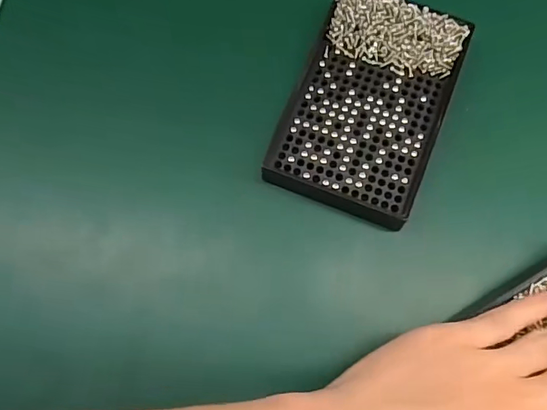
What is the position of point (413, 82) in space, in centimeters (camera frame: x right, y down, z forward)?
(8.6, -7.5, 27.5)

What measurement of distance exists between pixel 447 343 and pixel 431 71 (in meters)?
0.16

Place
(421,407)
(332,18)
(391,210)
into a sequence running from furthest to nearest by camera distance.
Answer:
(332,18) → (391,210) → (421,407)

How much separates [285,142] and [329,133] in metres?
0.03

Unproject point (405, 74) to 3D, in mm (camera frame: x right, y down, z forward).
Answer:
(82, -81, 276)

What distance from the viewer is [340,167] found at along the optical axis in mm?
263

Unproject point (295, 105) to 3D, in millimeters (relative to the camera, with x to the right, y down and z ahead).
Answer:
(14, -61, 275)

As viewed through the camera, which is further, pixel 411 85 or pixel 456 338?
pixel 411 85

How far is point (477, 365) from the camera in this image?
0.632 ft

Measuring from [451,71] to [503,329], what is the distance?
0.16m

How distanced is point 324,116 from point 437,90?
0.07 metres

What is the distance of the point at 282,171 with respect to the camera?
0.27m

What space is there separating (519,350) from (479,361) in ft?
0.07

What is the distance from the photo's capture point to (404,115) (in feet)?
0.88

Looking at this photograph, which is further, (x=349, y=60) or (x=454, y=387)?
(x=349, y=60)

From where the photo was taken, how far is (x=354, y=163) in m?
0.26

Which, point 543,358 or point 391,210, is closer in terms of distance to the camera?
point 543,358

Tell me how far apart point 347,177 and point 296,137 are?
3.8 centimetres

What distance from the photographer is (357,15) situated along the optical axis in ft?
0.91

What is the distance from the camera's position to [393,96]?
0.896 ft

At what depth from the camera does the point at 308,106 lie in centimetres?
27.4

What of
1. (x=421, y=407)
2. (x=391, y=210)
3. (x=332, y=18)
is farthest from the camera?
(x=332, y=18)

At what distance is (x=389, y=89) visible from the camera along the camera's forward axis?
0.28 m
